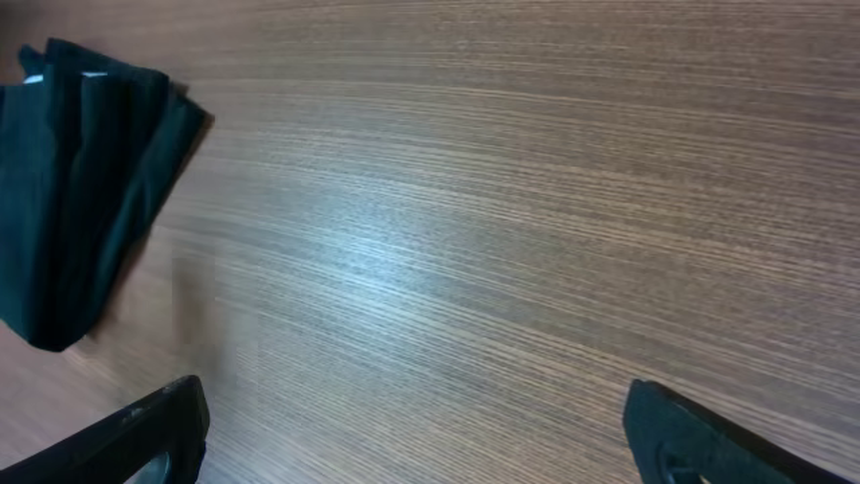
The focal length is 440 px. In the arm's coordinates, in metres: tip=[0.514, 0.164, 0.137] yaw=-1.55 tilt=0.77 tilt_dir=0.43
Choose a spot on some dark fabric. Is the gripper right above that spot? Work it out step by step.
Dark fabric: at (97, 132)
Spot straight below the gripper: (529, 376)
Gap right in the image ≈ -0.360 m
Gap up in the image ≈ 0.200 m
Image right, in the arm's axes = (cos(yaw), sin(yaw)) = (cos(-1.55), sin(-1.55)) = (0.021, -1.000)
Image up, in the arm's axes = (-sin(yaw), cos(yaw)) = (1.000, 0.021)
Move = gap right × image right + gap up × image up = -0.360 × (0.021, -1.000) + 0.200 × (1.000, 0.021) = (0.192, 0.364) m
Goal = tip + move = (0.514, 0.164) + (0.192, 0.364) = (0.706, 0.528) m
Distance to move = √(0.192² + 0.364²) = 0.412 m
Lined up (within 0.02 m)? 0.412 ≥ 0.02, so no
